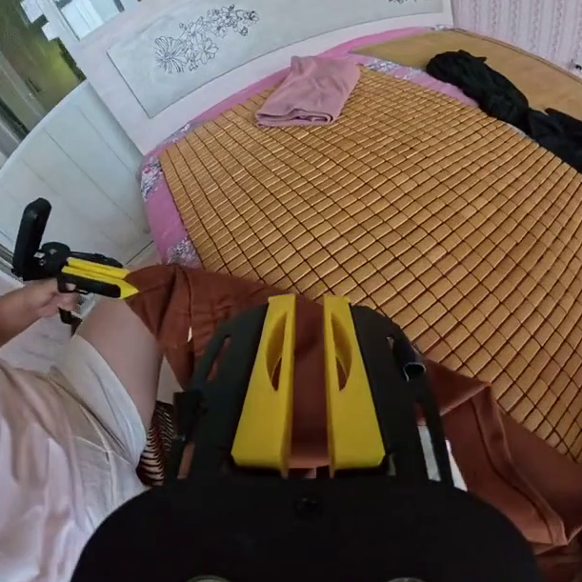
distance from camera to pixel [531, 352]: 9 inches
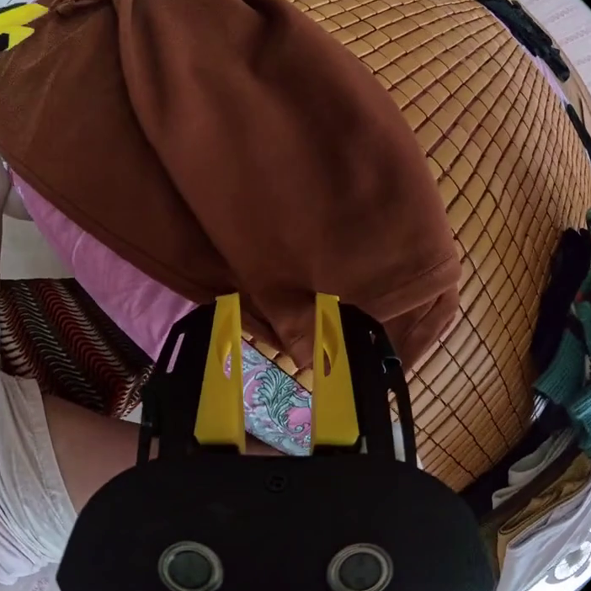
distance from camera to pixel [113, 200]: 5 inches
